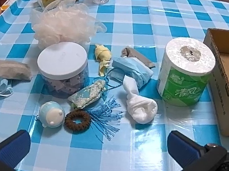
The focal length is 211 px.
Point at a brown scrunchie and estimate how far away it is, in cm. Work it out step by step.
Location: (77, 120)
Edge pixels: (66, 117), (90, 124)
Size in pixels = √((90 − 66)² + (124 − 117)²) = 25 px
Physical size ≈ 4.6 cm
Distance = focal length × physical size / size in pixels = 211 × 4.6 / 25 = 38.8 cm
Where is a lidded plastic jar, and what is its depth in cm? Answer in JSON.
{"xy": [63, 69], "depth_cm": 37.3}
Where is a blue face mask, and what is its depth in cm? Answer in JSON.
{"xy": [131, 71], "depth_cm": 41.7}
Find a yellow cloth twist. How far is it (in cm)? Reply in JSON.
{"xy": [103, 58], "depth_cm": 46.7}
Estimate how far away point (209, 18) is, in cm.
61.4
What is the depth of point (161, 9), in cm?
64.9
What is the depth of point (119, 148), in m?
0.340
